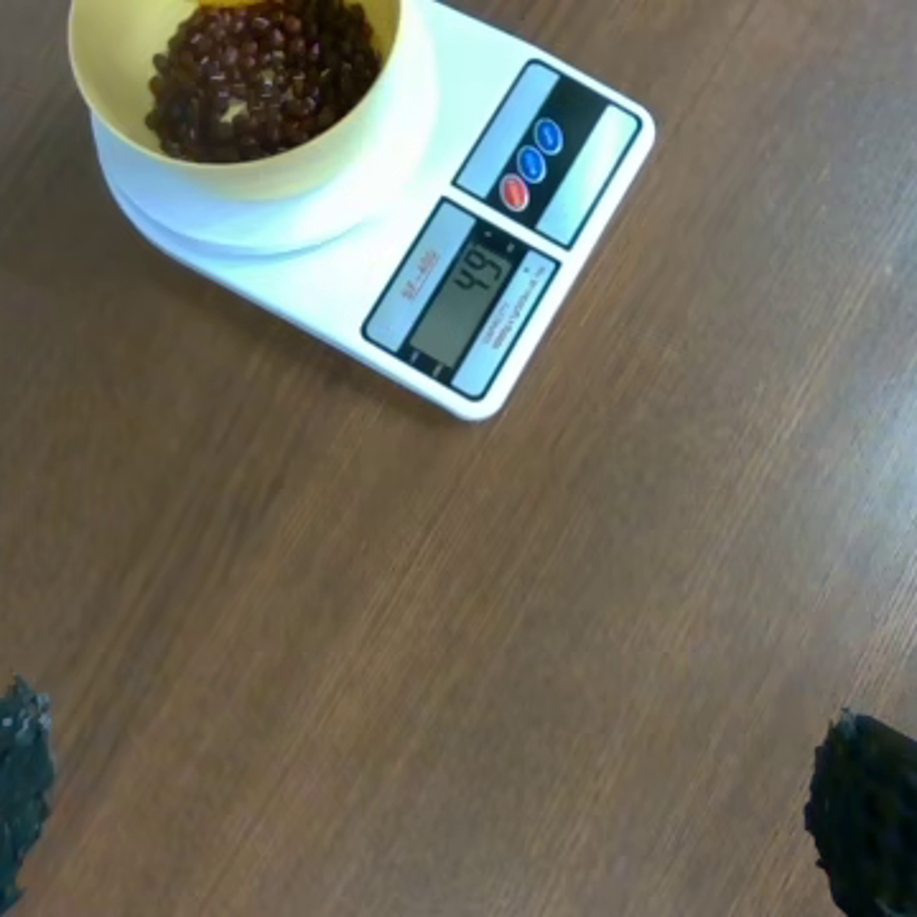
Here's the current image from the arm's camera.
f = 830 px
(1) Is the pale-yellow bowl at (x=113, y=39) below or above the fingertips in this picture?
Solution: above
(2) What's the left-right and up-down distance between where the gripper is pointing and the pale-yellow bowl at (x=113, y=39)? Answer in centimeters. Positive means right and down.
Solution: -12.3, -7.8
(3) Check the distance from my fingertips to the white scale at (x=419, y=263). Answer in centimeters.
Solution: 26.1
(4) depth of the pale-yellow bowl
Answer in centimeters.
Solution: 30.5
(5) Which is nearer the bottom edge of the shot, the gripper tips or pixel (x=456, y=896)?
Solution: pixel (x=456, y=896)
